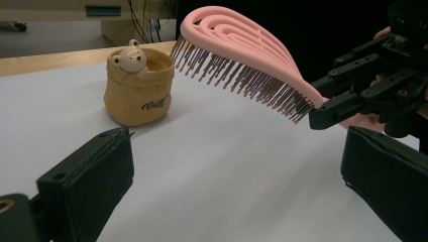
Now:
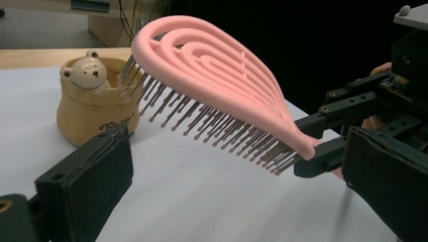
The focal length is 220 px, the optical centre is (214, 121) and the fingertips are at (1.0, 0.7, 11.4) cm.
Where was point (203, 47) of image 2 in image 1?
[229, 27]
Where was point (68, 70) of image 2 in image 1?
[117, 57]
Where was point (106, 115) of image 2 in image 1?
[146, 96]
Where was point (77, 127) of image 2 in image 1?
[123, 108]
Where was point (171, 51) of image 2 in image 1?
[208, 31]
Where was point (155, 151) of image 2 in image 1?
[188, 127]
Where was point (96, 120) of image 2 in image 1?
[139, 101]
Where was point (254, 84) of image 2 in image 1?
[270, 52]
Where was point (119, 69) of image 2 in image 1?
[151, 57]
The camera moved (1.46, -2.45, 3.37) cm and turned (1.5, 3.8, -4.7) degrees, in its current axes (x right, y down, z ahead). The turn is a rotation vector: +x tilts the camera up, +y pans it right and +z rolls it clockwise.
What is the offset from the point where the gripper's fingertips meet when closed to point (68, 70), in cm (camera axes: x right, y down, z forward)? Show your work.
Match in image 1: (117, 57)
Lens distortion: small
With the camera's turn undone = (117, 57) rotated by (-1.5, -3.8, 4.7) degrees = (105, 53)
Disparity in x = 105 - 68 = 37 px
Pixels from centre = 105 - 214 = -109 px
Depth = (focal length * move right - pixels from centre * move ahead) / disparity = (220 * 1.46 - (-109) * 3.37) / 37 = (321.2 - (-367.33)) / 37 = 688.53 / 37 = 18.6 cm
Right of the camera: about -12.5 cm
Down from the camera: about -4.4 cm
Offset = (right, down, depth) - fingertips = (-12.5, -4.4, 18.6) - (1.0, 0.7, 11.4) = (-13.5, -5.1, 7.2) cm
If I closed now, would that point be between the fingertips? no
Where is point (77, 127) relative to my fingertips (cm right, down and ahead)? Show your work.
Match in image 1: (123, 108)
Lens distortion: small
With the camera's turn undone = (123, 108) rotated by (-1.5, -3.8, 4.7) degrees = (107, 105)
Disparity in x = 107 - 77 = 30 px
Pixels from centre = 107 - 214 = -107 px
Depth = (focal length * move right - pixels from centre * move ahead) / disparity = (220 * 1.46 - (-107) * 3.37) / 30 = (321.2 - (-360.59)) / 30 = 681.79 / 30 = 22.7 cm
Right of the camera: about -14.3 cm
Down from the camera: about 0.7 cm
Offset = (right, down, depth) - fingertips = (-14.3, 0.7, 22.7) - (1.0, 0.7, 11.4) = (-15.3, 0.0, 11.3) cm
If I closed now, would that point be between the fingertips? no
